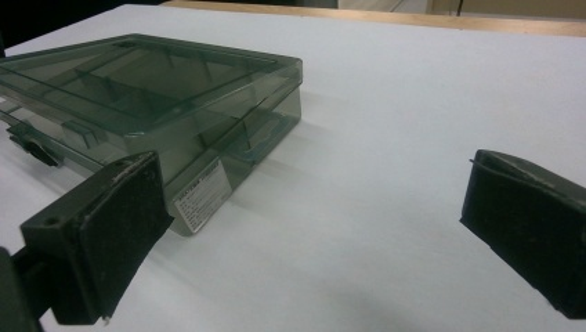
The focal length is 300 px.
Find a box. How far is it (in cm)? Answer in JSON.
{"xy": [177, 86], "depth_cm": 21.6}
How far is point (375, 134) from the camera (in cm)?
21.9
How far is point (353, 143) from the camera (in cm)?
21.5
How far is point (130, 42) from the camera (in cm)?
29.0
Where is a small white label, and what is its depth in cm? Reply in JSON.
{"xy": [208, 191], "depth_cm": 16.7}
